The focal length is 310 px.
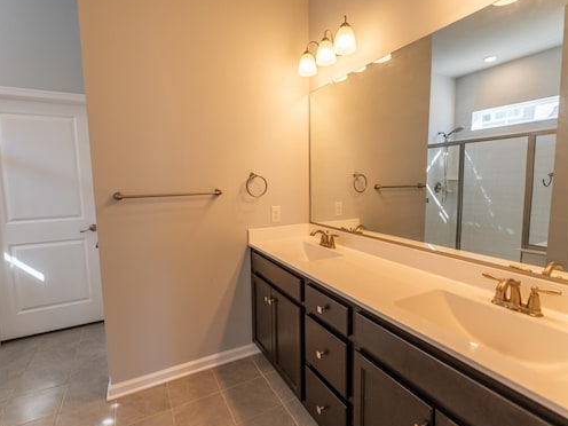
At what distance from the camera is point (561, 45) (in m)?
1.07

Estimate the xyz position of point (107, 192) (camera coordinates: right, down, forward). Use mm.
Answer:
(-1018, -116, 1835)

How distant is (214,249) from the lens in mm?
2174

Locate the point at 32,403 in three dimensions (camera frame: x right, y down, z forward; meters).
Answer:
(-1.49, 1.14, 1.91)

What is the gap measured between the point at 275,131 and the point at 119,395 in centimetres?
199

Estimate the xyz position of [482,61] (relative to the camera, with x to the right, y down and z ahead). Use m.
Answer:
(0.85, -0.65, 1.32)

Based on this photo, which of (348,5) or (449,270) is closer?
(449,270)

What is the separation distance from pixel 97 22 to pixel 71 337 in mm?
2427

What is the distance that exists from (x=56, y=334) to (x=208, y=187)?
1.99 m

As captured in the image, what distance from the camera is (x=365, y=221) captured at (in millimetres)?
2045

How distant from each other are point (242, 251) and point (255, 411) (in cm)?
99

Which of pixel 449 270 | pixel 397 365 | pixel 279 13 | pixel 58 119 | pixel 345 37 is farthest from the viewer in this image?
pixel 58 119

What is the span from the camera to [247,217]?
2257 mm

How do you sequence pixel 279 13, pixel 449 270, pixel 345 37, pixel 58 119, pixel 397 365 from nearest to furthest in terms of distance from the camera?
pixel 397 365
pixel 449 270
pixel 345 37
pixel 279 13
pixel 58 119

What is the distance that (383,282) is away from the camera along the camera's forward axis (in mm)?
1466

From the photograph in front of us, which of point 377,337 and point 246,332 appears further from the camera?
point 246,332

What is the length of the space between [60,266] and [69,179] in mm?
757

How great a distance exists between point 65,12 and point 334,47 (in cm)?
222

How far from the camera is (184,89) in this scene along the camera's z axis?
1976mm

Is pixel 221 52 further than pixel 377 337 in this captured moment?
Yes

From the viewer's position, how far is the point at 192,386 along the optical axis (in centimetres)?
205

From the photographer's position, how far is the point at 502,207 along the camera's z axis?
4.23 feet

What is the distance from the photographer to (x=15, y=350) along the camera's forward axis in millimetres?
2503
